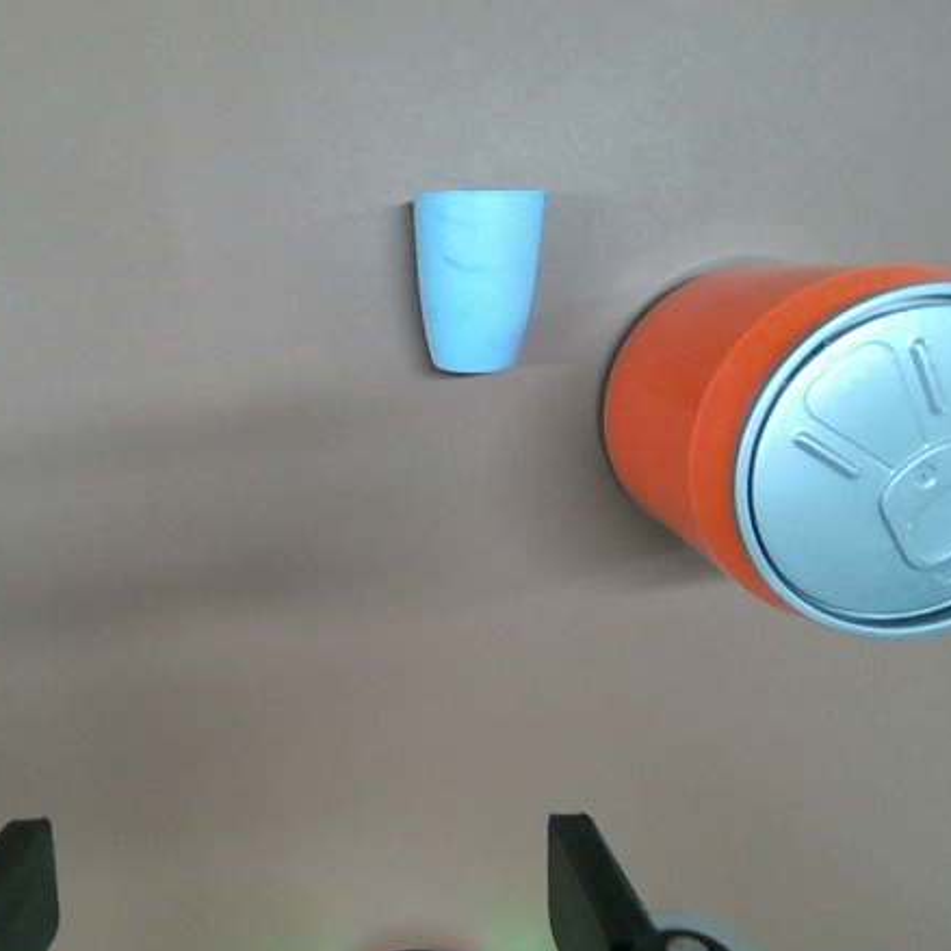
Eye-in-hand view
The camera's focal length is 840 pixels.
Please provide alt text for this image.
A light blue tapered piece and an orange can-shaped container rest on a plain surface, viewed from above a gripper.
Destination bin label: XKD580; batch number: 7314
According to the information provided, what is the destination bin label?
The destination bin label is XKD580.
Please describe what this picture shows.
The picture shows a small light blue tapered object and an orange can-like container with a silver top on a plain greyish-brown surface, with dark gripper fingers visible along the bottom edge.
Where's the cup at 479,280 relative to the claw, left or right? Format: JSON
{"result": "right"}
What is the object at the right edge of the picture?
It is an orange cylindrical container with a silver top resembling the lid of a drink can.
